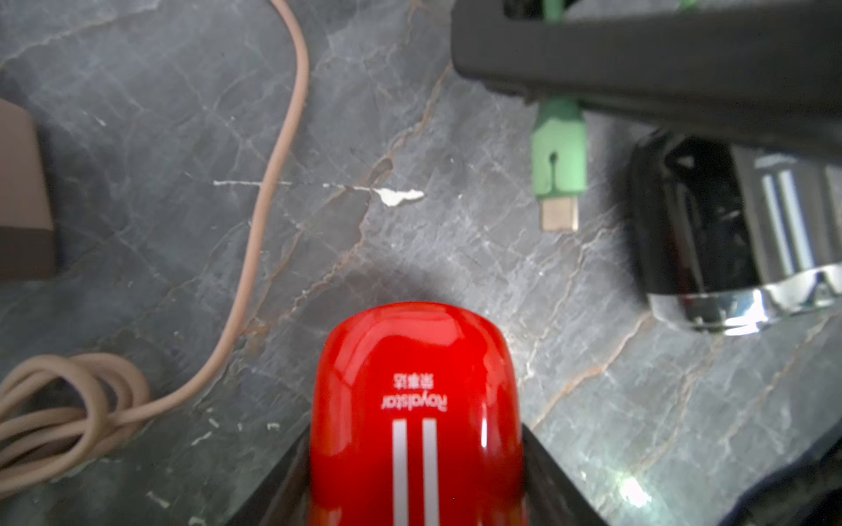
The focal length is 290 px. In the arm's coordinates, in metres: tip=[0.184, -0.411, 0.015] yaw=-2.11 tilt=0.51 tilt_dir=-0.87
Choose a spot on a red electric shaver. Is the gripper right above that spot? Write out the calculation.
Red electric shaver: at (415, 399)
Spot straight below the gripper: (414, 420)
Gap right in the image ≈ -0.006 m
Gap up in the image ≈ 0.022 m
Image right, in the arm's axes = (cos(yaw), sin(yaw)) = (cos(-2.11), sin(-2.11)) = (-0.513, -0.858)
Image up, in the arm's axes = (-sin(yaw), cos(yaw)) = (0.858, -0.513)
Move = gap right × image right + gap up × image up = -0.006 × (-0.513, -0.858) + 0.022 × (0.858, -0.513) = (0.022, -0.006) m
Target = tip + move = (0.184, -0.411) + (0.022, -0.006) = (0.206, -0.417) m
Distance to move = √(0.022² + (-0.006)²) = 0.023 m
Lined up (within 0.02 m)? 0.023 ≥ 0.02, so no
